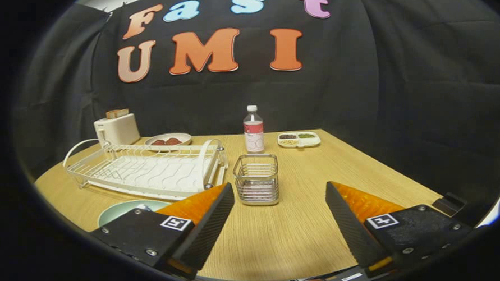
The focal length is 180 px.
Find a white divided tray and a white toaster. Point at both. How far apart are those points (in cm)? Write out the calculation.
White divided tray: at (298, 139), depth: about 67.0 cm
White toaster: at (117, 129), depth: about 52.1 cm
Difference across the image: about 70.0 cm
Depth difference = 67.0 - 52.1 = 14.9 cm
Distance = sqrt(difference across the image^2 + depth difference^2) = sqrt(70.0^2 + 14.9^2) = 71.6 cm
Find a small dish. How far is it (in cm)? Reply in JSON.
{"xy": [168, 140], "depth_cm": 66.0}
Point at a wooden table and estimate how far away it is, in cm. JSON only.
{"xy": [275, 239], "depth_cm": 20.9}
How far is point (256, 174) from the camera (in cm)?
35.1
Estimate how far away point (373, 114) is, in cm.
89.2
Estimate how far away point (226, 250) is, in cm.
18.1
